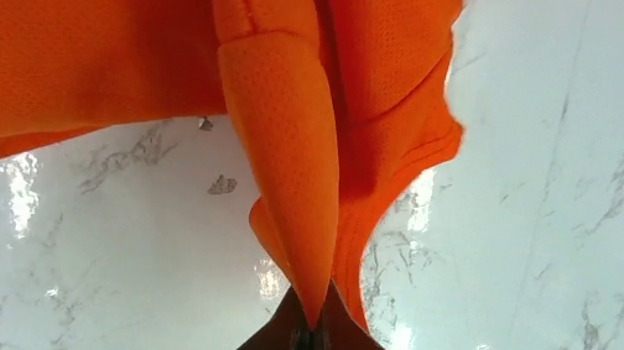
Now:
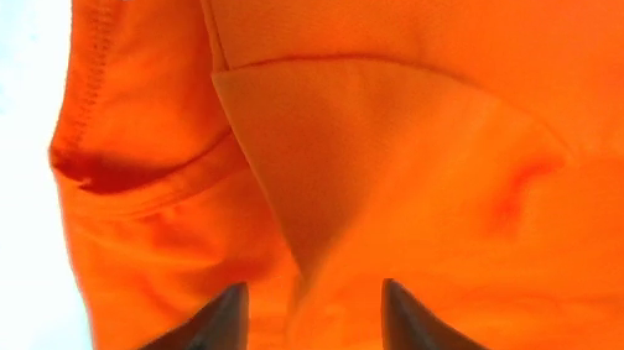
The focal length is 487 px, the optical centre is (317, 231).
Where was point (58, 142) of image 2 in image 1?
out of view
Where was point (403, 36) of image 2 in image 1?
out of view
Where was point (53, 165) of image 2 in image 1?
out of view
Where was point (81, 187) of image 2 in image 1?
out of view
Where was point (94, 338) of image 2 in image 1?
out of view
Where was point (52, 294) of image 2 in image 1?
out of view
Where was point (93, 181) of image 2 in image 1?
out of view
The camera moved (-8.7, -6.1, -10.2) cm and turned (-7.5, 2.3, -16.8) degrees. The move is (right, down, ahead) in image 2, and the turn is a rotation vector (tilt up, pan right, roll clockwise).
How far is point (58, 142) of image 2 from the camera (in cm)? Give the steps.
Same point in image 1: out of view, so can't triangulate
Estimated depth ≈ 19.5 cm
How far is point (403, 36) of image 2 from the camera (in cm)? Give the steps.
Same point in image 1: out of view, so can't triangulate
Estimated depth ≈ 20.5 cm
